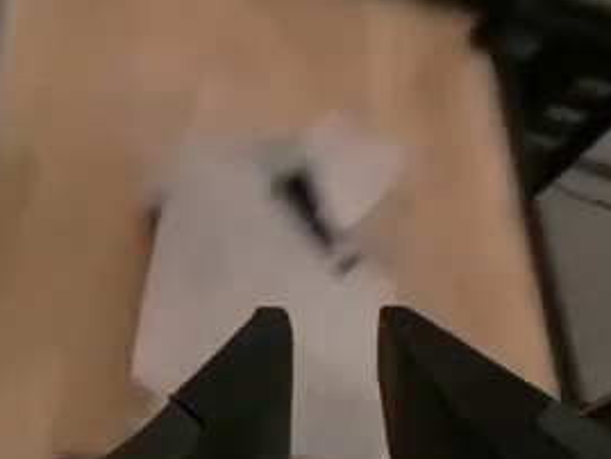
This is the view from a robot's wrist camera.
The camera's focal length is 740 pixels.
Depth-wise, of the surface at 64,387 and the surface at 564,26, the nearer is the surface at 64,387.
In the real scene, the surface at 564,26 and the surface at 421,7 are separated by 142 millimeters, point to point.
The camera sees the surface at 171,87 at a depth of 488 millimeters.
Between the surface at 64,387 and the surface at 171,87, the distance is 223 millimeters.
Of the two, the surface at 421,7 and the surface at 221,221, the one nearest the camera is the surface at 221,221.
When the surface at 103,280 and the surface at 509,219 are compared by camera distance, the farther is the surface at 509,219.
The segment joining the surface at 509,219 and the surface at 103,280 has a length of 293 millimeters.
